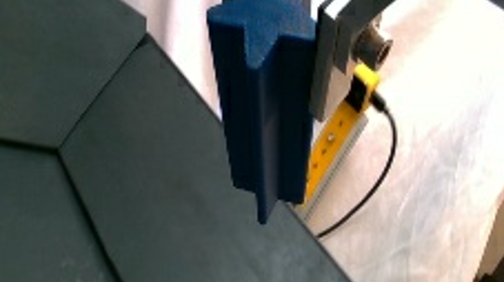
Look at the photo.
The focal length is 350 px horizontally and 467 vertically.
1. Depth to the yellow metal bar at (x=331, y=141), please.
50.0 cm.
